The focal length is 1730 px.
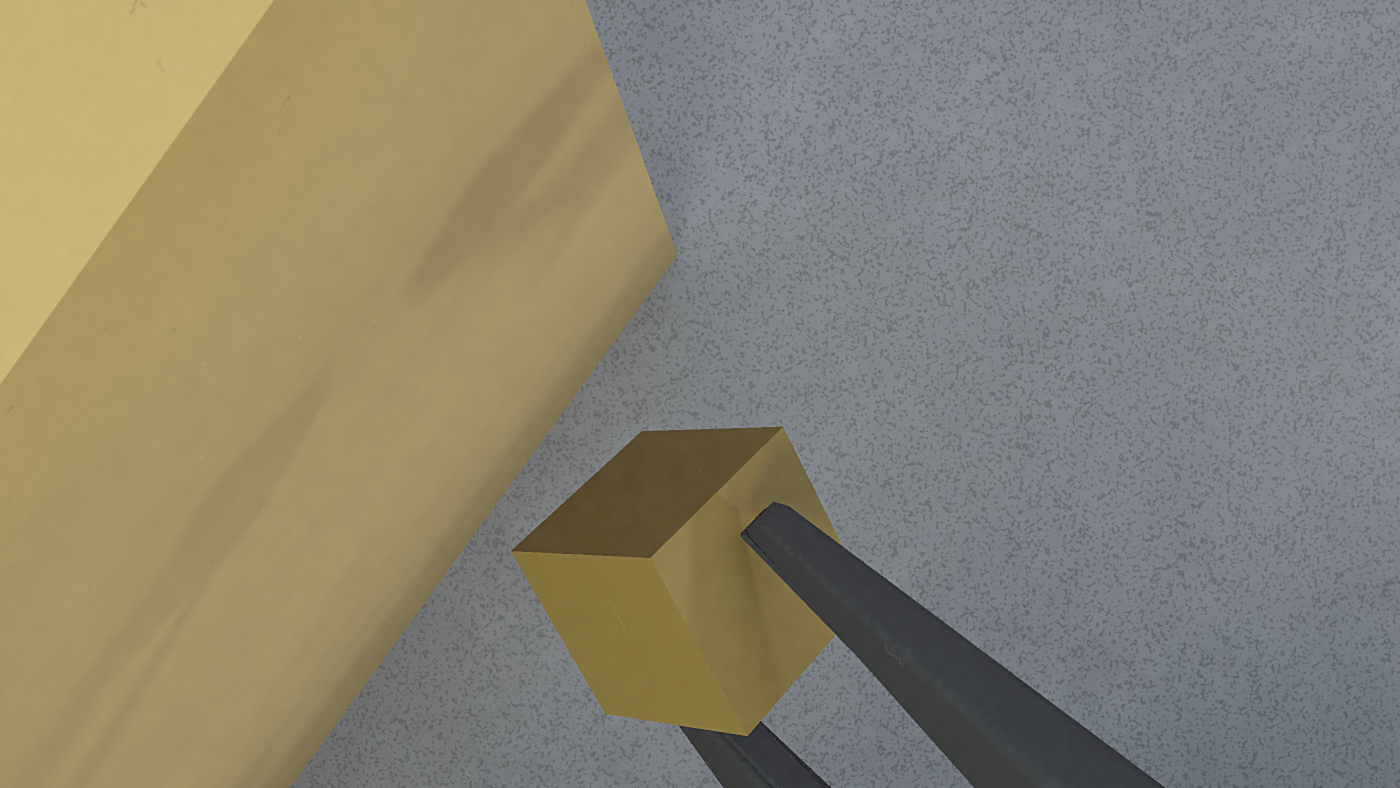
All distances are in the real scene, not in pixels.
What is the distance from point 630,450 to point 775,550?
0.128ft

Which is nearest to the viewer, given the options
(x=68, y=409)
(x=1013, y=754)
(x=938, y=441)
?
(x=68, y=409)

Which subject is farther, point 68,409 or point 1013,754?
point 1013,754

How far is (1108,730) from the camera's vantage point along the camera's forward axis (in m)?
1.24

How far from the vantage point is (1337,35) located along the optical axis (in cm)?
121.9

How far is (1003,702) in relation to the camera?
21.8 cm

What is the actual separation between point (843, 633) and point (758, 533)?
0.056 feet

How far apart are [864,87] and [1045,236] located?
0.544ft

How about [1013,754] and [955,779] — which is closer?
[1013,754]

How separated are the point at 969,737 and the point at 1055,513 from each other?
103.9cm

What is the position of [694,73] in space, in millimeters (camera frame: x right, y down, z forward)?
(-4, -226, 1220)

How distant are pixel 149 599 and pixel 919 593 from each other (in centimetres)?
101.8

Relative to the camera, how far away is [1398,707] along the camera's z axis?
123.9 centimetres

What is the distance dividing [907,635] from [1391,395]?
43.75 inches

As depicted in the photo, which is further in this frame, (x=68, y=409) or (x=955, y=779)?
(x=955, y=779)

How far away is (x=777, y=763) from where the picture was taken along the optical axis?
0.26 metres

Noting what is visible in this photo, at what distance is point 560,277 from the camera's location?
0.51 metres

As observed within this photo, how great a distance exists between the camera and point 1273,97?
122.1 centimetres

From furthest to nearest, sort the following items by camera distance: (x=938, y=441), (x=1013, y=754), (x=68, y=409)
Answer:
(x=938, y=441)
(x=1013, y=754)
(x=68, y=409)

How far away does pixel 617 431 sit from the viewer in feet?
4.04

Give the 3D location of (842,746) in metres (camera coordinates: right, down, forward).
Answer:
(0.102, 0.252, 1.241)

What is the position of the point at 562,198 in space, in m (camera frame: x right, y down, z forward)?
(-0.031, -0.044, 0.386)

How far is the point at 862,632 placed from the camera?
22.2 centimetres
